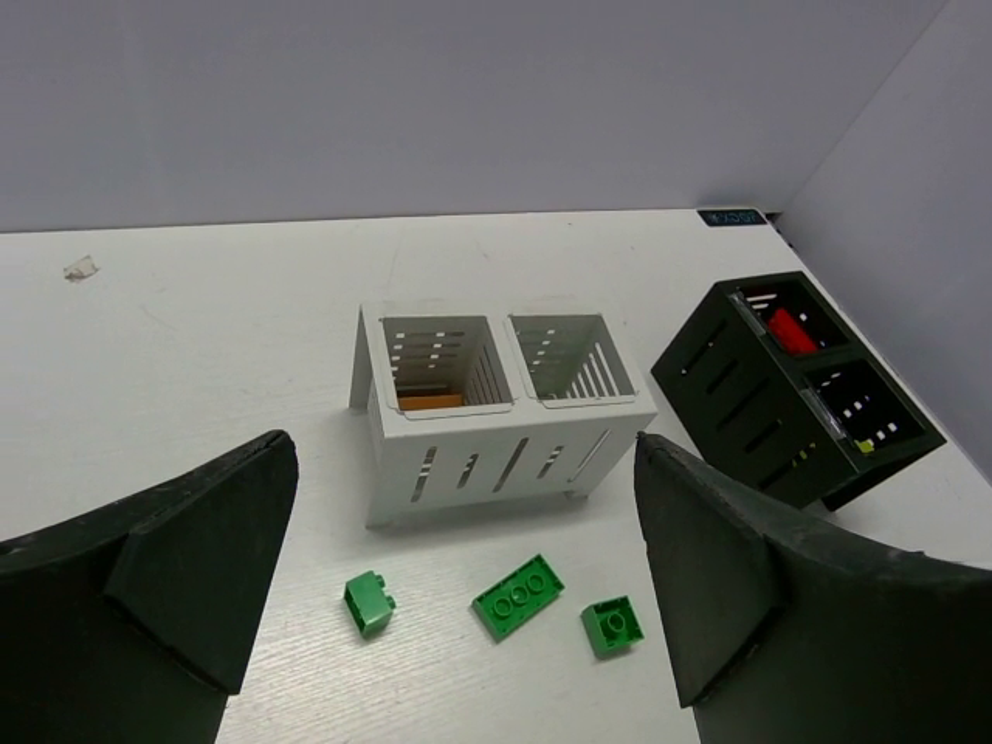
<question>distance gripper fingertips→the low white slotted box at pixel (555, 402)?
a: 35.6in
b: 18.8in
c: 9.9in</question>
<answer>c</answer>
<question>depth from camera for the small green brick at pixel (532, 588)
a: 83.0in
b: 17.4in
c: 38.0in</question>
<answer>b</answer>
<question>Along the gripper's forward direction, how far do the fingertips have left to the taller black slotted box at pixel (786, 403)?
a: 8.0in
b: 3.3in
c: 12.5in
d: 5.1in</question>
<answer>a</answer>
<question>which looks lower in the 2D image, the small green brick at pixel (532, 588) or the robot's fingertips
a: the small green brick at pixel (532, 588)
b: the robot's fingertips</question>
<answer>a</answer>
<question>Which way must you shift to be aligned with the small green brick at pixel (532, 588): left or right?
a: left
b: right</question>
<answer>b</answer>
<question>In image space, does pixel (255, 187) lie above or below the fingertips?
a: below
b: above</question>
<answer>b</answer>
